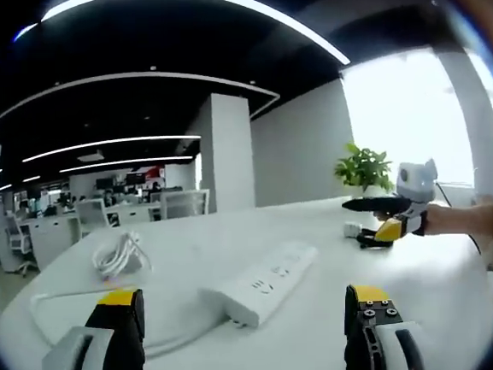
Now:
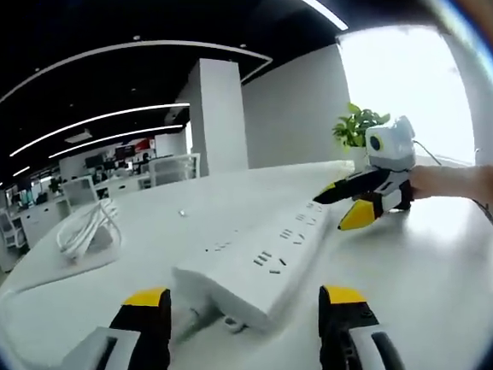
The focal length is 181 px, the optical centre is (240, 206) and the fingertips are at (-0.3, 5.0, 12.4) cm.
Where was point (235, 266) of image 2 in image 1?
[240, 287]
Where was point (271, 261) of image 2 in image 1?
[263, 286]
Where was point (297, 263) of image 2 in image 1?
[281, 288]
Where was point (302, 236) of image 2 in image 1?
[287, 271]
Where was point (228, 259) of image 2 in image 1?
[237, 283]
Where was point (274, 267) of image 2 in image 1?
[265, 290]
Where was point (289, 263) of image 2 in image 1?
[275, 288]
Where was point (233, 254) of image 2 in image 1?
[240, 279]
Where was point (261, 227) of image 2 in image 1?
[263, 262]
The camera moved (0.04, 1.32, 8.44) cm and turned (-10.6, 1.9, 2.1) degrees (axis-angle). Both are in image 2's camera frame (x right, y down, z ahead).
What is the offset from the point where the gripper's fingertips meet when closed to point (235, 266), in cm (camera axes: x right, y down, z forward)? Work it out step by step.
In image 1: (240, 287)
Lens distortion: too large to triangulate
Depth ≈ 12.6 cm
Right of the camera = (x - centre x) × depth / focal length = (235 - 240) × 12.6 / 181 = -0.3 cm
Down from the camera = (y - centre y) × depth / focal length = (266 - 206) × 12.6 / 181 = 4.2 cm
Offset = (right, down, depth) - fingertips = (-0.3, 4.2, 12.6) - (-0.3, 5.0, 12.4) = (0.0, -0.8, 0.2) cm
Is that point where the fingertips would close? yes
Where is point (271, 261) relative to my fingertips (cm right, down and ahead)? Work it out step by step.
In image 1: (263, 286)
Lens distortion: too large to triangulate
Depth ≈ 13.6 cm
Right of the camera ≈ 2.4 cm
Down from the camera ≈ 4.3 cm
Offset = (right, down, depth) - fingertips = (2.4, 4.3, 13.6) - (-0.3, 5.0, 12.4) = (2.7, -0.7, 1.2) cm
Is that point where the fingertips would close? maybe
